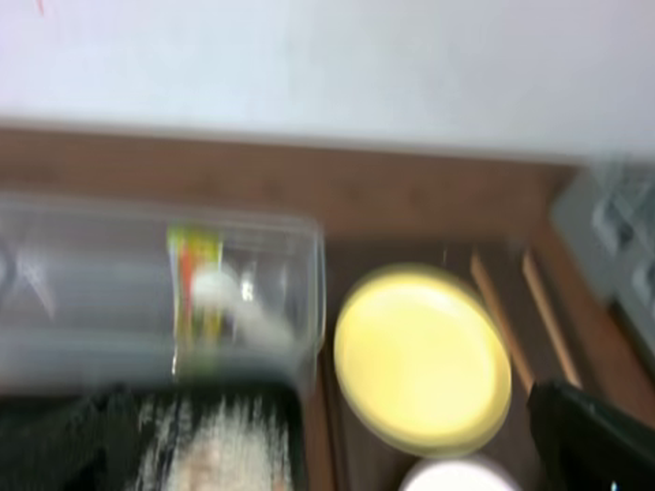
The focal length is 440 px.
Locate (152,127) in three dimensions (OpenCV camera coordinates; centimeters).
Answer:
(-24.1, -16.2, 60.9)

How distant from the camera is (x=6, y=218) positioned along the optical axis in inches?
15.88

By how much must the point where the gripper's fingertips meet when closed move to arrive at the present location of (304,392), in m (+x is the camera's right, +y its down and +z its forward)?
(-0.021, 0.106, 0.328)

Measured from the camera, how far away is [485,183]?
65.7 cm

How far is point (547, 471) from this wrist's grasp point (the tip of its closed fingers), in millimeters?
46

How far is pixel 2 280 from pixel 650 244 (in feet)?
2.240

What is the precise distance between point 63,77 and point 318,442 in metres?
0.518

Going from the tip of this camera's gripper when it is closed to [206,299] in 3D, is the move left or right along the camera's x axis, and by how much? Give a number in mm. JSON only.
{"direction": "left", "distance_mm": 115}

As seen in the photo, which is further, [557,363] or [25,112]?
[25,112]

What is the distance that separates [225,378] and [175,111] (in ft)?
1.221

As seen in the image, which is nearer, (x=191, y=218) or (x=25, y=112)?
(x=191, y=218)

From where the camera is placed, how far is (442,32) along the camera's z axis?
0.540 m

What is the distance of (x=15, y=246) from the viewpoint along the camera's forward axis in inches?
17.10

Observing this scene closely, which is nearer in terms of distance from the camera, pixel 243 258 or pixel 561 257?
pixel 243 258

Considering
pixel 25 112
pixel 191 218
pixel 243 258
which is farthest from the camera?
pixel 25 112

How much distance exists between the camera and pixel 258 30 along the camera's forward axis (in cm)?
52.0

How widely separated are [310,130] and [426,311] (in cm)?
30.9

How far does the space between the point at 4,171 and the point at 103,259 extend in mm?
199

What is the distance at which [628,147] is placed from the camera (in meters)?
0.720

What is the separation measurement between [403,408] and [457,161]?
401 millimetres

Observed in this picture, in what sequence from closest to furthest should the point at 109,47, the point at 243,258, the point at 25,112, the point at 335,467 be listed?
the point at 335,467
the point at 243,258
the point at 109,47
the point at 25,112

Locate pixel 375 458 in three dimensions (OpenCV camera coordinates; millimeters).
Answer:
(44, 193, 398)

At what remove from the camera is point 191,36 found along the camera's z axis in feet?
1.696

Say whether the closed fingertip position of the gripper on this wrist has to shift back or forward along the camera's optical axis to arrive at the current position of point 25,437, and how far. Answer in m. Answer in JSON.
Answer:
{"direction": "back", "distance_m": 0.029}

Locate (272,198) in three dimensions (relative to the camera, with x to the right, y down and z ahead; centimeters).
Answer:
(-7.1, -6.1, 57.5)

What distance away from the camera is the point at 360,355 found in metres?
0.452

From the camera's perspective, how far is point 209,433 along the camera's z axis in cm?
38.8
